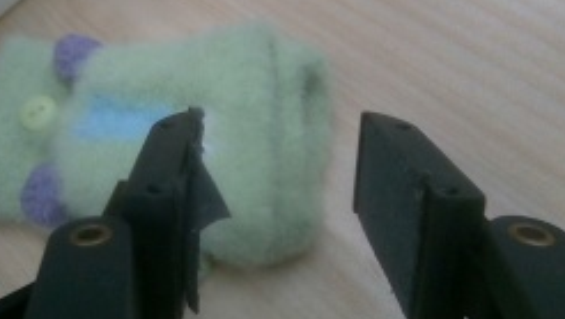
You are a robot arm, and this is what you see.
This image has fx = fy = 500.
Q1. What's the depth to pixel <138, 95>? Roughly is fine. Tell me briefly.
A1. In this image, the depth of pixel <138, 95> is roughly 0.14 metres.

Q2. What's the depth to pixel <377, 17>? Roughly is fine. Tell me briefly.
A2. The estimated depth of pixel <377, 17> from the camera is 0.17 metres.

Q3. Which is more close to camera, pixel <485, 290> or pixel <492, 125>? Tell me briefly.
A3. Of the two, pixel <485, 290> and pixel <492, 125>, the one nearest the camera is pixel <485, 290>.

